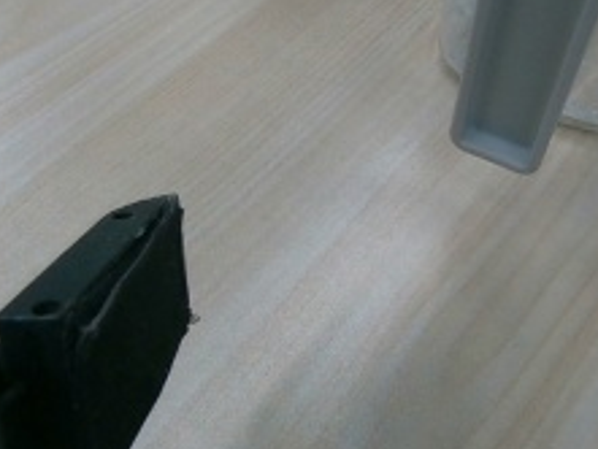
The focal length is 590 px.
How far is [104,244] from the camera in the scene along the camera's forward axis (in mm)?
82

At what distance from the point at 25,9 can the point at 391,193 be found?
15.1 cm

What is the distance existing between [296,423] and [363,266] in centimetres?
4.1

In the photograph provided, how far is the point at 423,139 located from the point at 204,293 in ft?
0.24

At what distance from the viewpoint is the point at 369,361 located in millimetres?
137

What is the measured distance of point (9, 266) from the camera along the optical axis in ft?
0.53

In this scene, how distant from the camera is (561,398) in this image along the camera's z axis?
0.13 metres

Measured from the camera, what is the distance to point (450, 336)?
13.8 centimetres

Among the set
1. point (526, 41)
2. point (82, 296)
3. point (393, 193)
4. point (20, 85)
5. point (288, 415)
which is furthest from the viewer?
point (20, 85)

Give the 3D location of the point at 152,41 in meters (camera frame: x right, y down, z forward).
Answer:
(-0.049, -0.062, 0.200)

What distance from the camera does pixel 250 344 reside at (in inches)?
5.61

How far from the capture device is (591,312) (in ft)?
0.45

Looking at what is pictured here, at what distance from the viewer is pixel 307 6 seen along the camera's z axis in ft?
0.66

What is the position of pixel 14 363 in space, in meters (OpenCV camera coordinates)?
(-0.031, 0.015, 0.068)

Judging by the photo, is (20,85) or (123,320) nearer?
(123,320)

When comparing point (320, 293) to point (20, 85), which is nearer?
point (320, 293)

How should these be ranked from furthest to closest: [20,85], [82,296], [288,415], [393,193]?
1. [20,85]
2. [393,193]
3. [288,415]
4. [82,296]

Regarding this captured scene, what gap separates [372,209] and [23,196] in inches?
3.83

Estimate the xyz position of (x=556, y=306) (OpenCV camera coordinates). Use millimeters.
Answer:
(62, 20, 138)

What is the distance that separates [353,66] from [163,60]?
0.204ft

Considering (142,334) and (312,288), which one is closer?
(142,334)

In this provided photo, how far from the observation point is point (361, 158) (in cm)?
16.7
